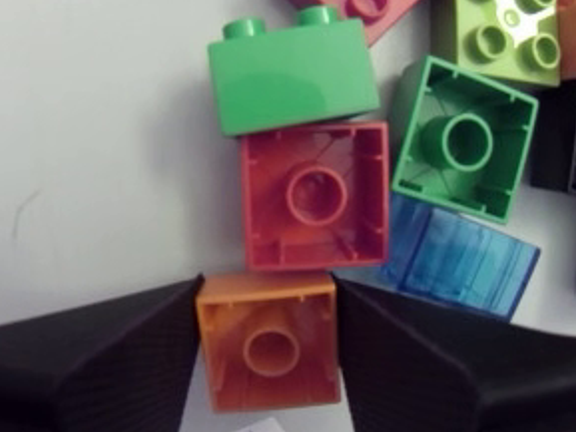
If the arm picks up the green brick at (291, 74) and sets it down on the translucent blue brick at (459, 263), is its sideways motion in the image rightward?

yes

If I drag the green brick at (291, 74) straight away from the translucent blue brick at (459, 263), which way does it move in the image, left or right?

left

